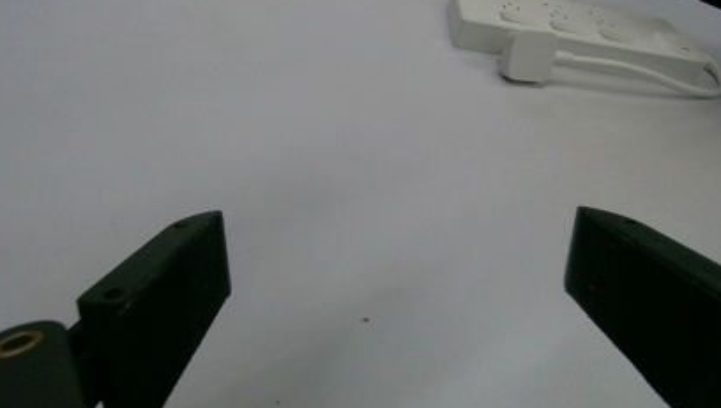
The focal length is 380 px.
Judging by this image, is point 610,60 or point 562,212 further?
point 610,60

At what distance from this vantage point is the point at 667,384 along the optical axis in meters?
0.071

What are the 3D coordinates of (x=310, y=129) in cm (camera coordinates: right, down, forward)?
(-3.1, -4.5, 23.3)

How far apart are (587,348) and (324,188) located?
0.142 meters

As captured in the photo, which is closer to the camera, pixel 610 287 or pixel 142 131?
pixel 610 287

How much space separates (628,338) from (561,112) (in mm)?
246

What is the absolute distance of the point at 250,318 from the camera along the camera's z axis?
0.153 metres

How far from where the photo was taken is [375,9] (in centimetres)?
35.9

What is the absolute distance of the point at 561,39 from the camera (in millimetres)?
318

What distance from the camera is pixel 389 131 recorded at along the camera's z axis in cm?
24.3

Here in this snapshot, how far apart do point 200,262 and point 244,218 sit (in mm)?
105

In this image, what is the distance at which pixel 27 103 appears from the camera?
21.6cm

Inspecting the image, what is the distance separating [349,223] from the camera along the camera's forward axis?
19.1cm

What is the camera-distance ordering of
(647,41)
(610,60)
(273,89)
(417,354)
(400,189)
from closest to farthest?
(417,354) < (400,189) < (273,89) < (610,60) < (647,41)

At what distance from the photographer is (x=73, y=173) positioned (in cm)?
18.8

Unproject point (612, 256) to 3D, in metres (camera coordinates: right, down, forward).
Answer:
(0.054, 0.011, 0.082)

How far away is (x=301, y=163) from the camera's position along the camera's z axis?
0.699 ft

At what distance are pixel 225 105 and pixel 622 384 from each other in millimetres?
248

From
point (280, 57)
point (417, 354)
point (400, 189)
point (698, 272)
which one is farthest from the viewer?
point (280, 57)

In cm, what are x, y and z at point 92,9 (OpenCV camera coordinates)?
(-20.7, -15.0, 29.2)

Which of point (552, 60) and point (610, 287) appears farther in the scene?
point (552, 60)

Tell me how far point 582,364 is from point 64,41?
360mm

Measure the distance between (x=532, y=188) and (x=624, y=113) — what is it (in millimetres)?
139
